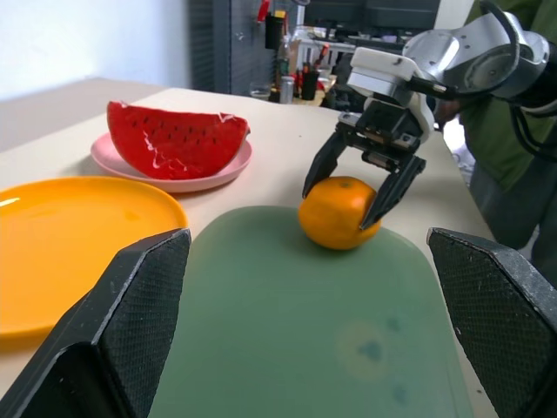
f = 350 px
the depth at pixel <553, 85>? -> 0.318 m
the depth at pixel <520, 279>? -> 0.066 m
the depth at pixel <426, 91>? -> 0.261 m
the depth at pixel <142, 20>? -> 0.948 m
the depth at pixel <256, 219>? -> 0.345 m
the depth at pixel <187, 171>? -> 0.387 m
